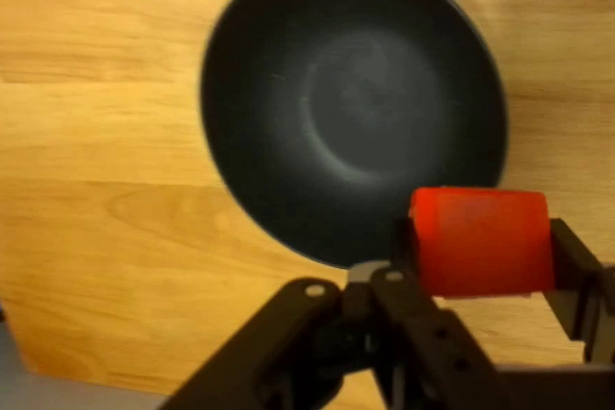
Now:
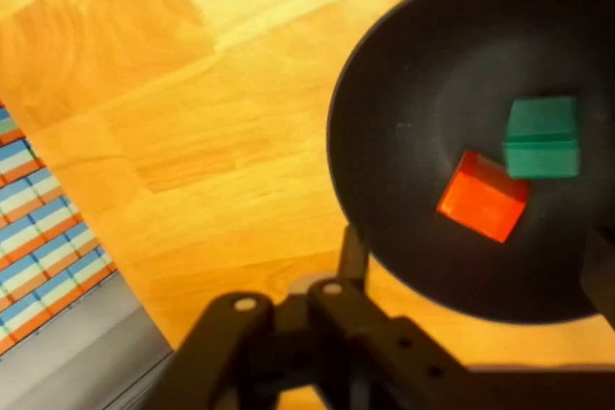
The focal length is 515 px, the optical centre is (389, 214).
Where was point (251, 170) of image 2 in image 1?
[119, 86]
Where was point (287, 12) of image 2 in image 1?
out of view
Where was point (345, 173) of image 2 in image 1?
[209, 100]
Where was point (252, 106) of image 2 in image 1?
[136, 23]
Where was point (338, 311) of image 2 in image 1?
on the gripper
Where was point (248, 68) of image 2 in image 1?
out of view
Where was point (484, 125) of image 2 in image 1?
[345, 98]
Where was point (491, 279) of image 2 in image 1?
[319, 228]
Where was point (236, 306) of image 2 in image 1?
on the gripper
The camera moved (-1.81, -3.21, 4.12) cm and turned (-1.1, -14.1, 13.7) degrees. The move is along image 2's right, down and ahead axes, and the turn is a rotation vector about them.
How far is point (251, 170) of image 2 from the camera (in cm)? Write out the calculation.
Same point in image 1: (119, 86)
Lens distortion: small
Corrected for the turn = (119, 86) rotated by (1.1, 14.1, -13.7) degrees = (242, 135)
Parallax in y = 135 - 170 = -35 px
Pixels from centre = 135 - 214 = -79 px
Depth = (focal length · move down - pixels from centre · move ahead) / parallax = (515 · (-3.21) - (-79) · 4.12) / (-35) = (-1653.15 - (-325.48)) / (-35) = -1327.67 / (-35) = 37.9 cm
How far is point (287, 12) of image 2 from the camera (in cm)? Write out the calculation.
Same point in image 1: out of view, so can't triangulate
Estimated depth ≈ 31.2 cm
